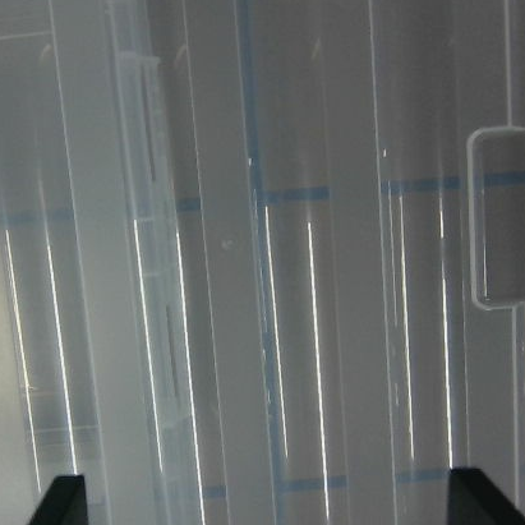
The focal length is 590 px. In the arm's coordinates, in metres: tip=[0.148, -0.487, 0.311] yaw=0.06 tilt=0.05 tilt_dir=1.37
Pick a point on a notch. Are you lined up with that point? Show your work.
Notch: pixel (509, 231)
Spot straight below the gripper: (231, 318)
Error right in the image ≈ 0.221 m
Error up in the image ≈ 0.064 m
Image right, in the arm's axes = (cos(yaw), sin(yaw)) = (cos(0.06), sin(0.06)) = (0.998, 0.060)
Image up, in the arm's axes = (-sin(yaw), cos(yaw)) = (-0.060, 0.998)
Move = error right · image right + error up · image up = 0.221 · (0.998, 0.060) + 0.064 · (-0.060, 0.998) = (0.217, 0.077) m
Target = tip + move = (0.148, -0.487) + (0.217, 0.077) = (0.365, -0.410) m
Distance to move = √(0.217² + 0.077²) = 0.230 m
Lined up (within 0.02 m)? 0.230 ≥ 0.02, so no
